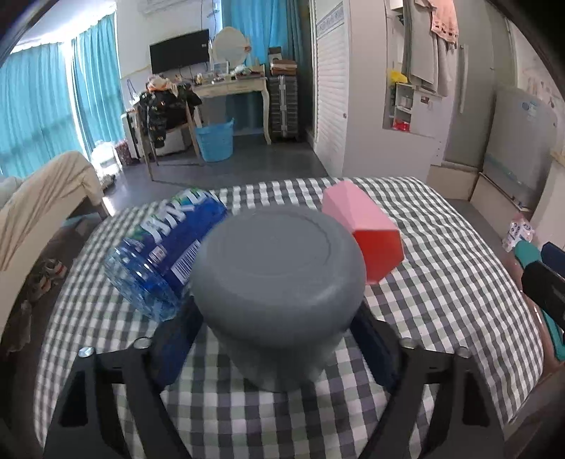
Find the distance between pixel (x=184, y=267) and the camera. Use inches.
Somewhere near 6.0 in.
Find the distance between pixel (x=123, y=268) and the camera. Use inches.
Depth: 5.1 in.
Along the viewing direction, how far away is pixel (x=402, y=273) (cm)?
About 18.6 cm from the camera.
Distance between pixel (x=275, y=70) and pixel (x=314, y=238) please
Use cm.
I get 222.2 cm.
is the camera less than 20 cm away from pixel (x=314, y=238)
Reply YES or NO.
YES
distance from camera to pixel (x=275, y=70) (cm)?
Pixel (x=275, y=70) sits about 159.3 cm away.
